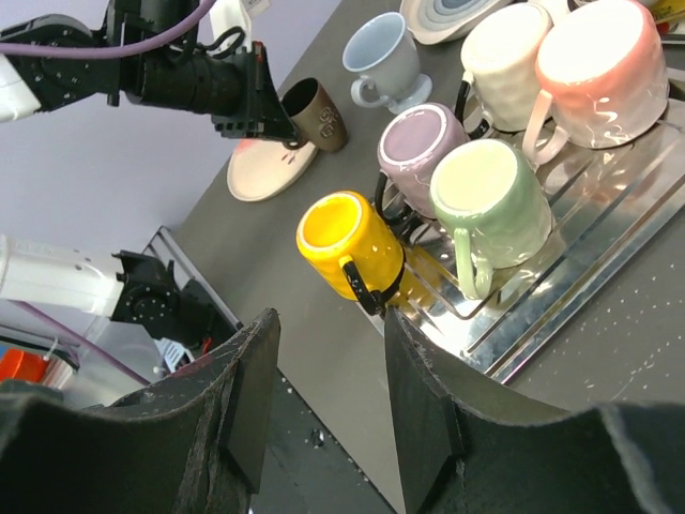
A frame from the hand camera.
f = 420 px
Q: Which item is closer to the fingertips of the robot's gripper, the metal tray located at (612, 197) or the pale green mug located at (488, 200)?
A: The pale green mug.
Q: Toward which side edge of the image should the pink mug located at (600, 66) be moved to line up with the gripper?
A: Left.
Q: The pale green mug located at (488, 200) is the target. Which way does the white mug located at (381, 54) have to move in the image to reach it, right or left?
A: Right.
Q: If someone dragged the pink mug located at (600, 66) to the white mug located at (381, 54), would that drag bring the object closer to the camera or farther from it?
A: Farther.
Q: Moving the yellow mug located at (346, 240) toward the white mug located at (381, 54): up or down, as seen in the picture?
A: Up.
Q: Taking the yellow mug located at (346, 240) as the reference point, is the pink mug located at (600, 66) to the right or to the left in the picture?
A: Right.
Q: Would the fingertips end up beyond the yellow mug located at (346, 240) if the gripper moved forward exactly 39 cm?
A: Yes.
